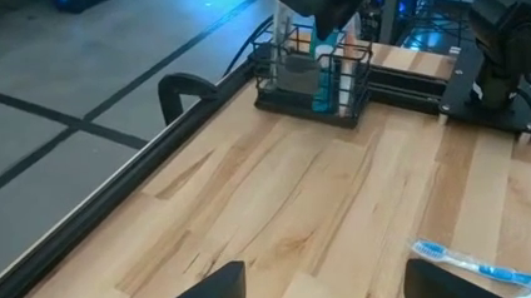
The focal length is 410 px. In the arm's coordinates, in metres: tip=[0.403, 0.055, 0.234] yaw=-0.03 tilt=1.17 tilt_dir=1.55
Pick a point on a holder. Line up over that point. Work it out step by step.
Holder: at (313, 75)
Spot straight below the gripper: below the picture
Error right in the picture ~ 0.009 m
Error up in the picture ~ 0.403 m
Picture right, in the arm's axes = (cos(yaw), sin(yaw)) = (cos(-0.03), sin(-0.03)) = (1.000, -0.030)
Picture up, in the arm's axes = (-sin(yaw), cos(yaw)) = (0.030, 1.000)
Move = error right * picture right + error up * picture up = 0.009 * (1.000, -0.030) + 0.403 * (0.030, 1.000) = (0.021, 0.403) m
New position = tip + move = (0.403, 0.055) + (0.021, 0.403) = (0.424, 0.458) m
Length of the move = sqrt(0.021**2 + 0.403**2) = 0.404 m
Lined up before moving (within 0.02 m)? 0.404 >= 0.02, so no
